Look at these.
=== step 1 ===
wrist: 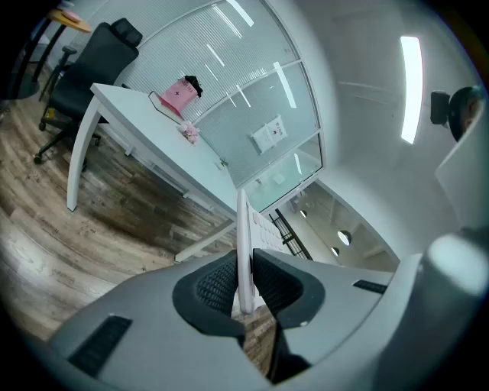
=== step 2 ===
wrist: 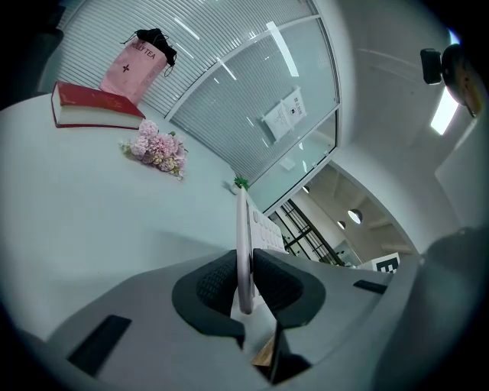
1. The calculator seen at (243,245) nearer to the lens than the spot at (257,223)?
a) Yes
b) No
a
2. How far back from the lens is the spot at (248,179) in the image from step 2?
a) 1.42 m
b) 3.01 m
a
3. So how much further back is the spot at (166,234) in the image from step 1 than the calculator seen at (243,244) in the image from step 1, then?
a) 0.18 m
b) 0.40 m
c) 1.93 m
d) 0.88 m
d
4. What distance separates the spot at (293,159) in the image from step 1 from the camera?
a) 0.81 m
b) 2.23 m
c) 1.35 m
b
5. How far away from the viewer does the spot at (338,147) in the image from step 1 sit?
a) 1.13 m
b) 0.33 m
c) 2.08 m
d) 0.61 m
c
